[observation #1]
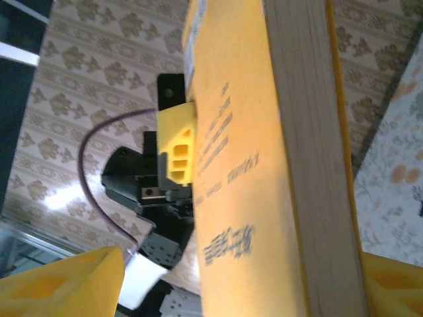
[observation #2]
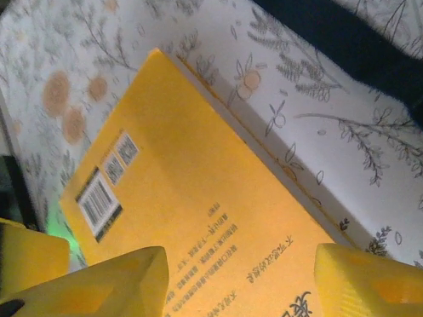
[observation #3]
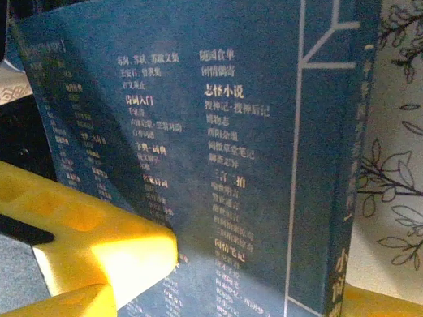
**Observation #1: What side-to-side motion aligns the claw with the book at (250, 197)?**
Around 0.4 inches to the right.

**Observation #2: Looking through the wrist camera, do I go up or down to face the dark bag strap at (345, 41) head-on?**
Up in the wrist-cam view.

